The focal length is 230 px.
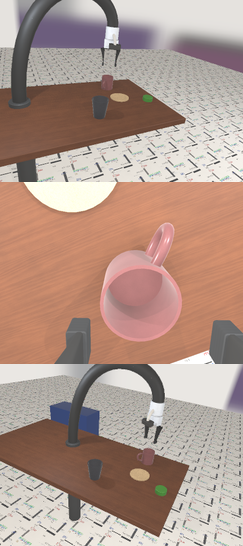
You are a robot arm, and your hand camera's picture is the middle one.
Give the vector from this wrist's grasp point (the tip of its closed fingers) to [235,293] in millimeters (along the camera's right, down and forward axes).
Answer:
(118, -10, 149)

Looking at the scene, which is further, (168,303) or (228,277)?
(228,277)

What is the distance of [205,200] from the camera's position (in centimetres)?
24.4

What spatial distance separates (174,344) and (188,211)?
161mm

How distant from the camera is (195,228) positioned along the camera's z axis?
9.91 inches

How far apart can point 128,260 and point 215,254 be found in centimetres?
11.2

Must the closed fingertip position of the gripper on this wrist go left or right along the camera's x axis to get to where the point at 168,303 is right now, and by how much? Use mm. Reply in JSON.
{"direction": "right", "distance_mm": 30}

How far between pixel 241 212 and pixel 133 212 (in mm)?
116

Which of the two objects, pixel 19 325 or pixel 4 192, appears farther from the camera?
pixel 19 325

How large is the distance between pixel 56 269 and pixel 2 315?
88 millimetres

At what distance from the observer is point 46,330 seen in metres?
0.28

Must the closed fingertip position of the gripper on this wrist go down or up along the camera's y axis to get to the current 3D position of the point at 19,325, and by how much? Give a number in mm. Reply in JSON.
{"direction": "down", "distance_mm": 29}

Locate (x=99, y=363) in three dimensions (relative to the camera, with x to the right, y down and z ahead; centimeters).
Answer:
(-2.7, 11.5, 29.3)

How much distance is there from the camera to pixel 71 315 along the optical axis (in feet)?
0.91

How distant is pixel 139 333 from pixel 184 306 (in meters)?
0.09

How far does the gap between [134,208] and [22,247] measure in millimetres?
130

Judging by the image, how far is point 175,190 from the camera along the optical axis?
242 mm

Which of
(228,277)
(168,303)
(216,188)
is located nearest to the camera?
(168,303)

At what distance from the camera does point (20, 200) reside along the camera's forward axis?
0.24m

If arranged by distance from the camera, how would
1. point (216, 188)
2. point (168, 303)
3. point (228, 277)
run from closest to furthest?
point (168, 303)
point (216, 188)
point (228, 277)

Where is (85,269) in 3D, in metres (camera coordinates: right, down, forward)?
(-0.041, -0.005, 0.262)

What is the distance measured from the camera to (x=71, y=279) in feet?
0.87

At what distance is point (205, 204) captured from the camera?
0.806 feet

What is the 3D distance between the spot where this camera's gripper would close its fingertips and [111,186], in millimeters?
169

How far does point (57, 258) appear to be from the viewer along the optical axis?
25.8 cm

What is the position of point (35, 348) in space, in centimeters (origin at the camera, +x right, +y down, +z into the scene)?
(-10.6, 9.4, 28.7)
